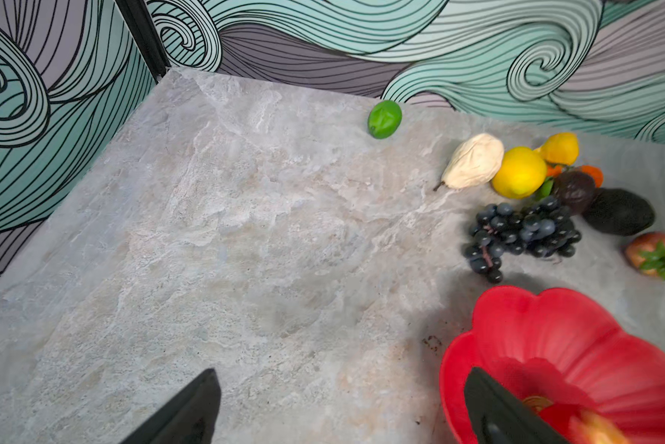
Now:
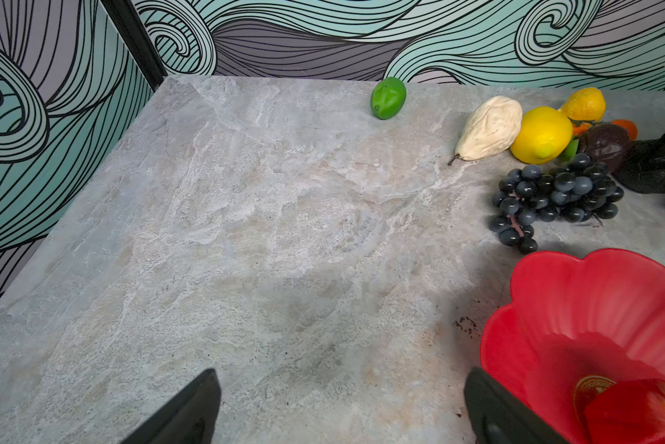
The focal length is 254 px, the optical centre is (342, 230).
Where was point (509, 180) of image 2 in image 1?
[485, 214]
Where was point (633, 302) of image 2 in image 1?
[575, 336]
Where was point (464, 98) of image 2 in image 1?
[455, 125]
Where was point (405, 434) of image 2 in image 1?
[369, 436]
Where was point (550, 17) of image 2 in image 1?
[540, 60]
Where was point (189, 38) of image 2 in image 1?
[196, 33]
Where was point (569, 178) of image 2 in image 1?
[536, 220]
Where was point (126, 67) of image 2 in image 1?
[129, 55]
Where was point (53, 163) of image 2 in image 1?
[51, 149]
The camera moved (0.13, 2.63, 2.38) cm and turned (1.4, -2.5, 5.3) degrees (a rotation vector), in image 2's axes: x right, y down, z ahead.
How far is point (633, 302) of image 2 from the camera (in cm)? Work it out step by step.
Same point in image 1: (575, 336)
Lens distortion: small, but non-square pixels can throw off triangulation
Estimated depth ≈ 23.4 cm
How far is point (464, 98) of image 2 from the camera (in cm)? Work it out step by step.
Same point in image 1: (455, 125)
Lens distortion: small, but non-square pixels can throw off triangulation
Estimated depth ≈ 45.9 cm
